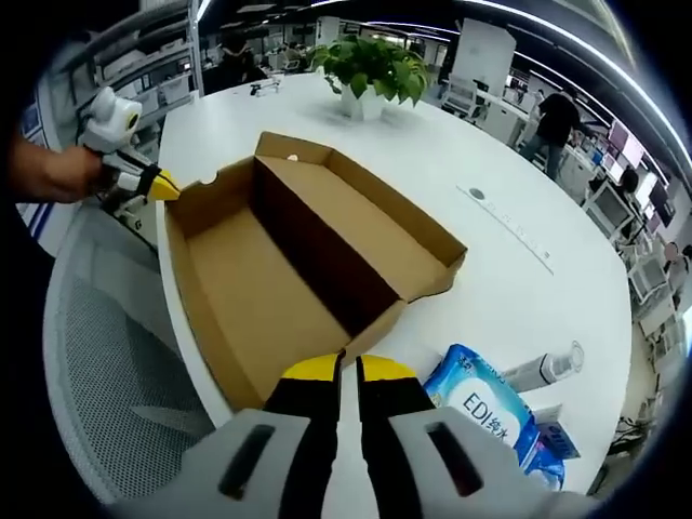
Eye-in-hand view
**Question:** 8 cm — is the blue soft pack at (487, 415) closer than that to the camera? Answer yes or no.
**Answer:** No

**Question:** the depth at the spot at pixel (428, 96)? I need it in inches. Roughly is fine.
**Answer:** 129 in

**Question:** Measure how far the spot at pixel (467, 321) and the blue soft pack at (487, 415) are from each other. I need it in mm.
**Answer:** 131 mm

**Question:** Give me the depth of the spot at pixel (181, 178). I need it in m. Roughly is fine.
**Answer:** 0.41 m

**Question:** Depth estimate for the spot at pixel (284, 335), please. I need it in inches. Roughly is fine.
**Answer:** 9 in

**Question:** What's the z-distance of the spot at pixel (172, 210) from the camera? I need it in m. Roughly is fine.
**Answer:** 0.25 m

